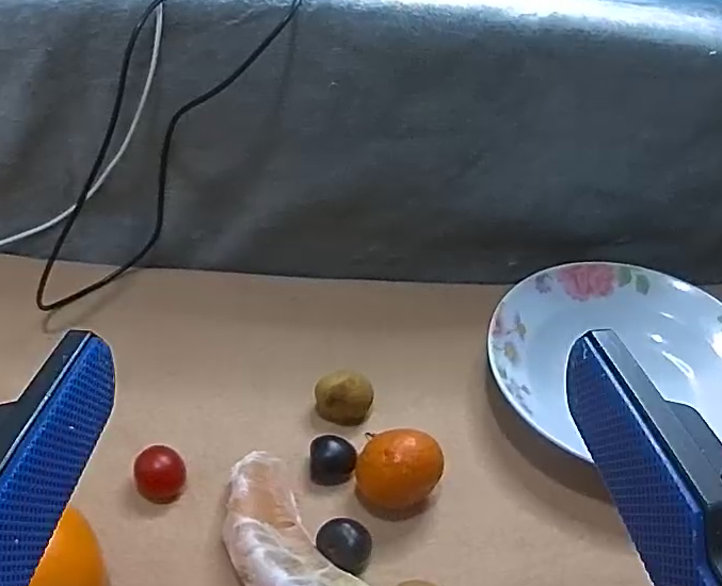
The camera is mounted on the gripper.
(1) For this image, determine the depth of the surface at (241, 314).
Solution: Roughly 16.0 inches.
(2) For this image, determine the depth of the surface at (434, 299).
Solution: Roughly 17.2 inches.
(3) For this image, determine the depth of the surface at (175, 469).
Solution: Roughly 11.6 inches.
(4) For this image, determine the depth of the surface at (705, 324).
Solution: Roughly 15.4 inches.
(5) For this image, determine the depth of the surface at (387, 5).
Solution: Roughly 13.3 inches.
(6) For this image, determine the depth of the surface at (586, 583).
Solution: Roughly 10.8 inches.
(7) What is the depth value of the surface at (154, 413)?
Solution: It's about 13.2 inches away.
(8) Could you work out the distance between the surface at (705, 324) and the surface at (434, 299)?
Solution: Somewhere around 7.2 inches.
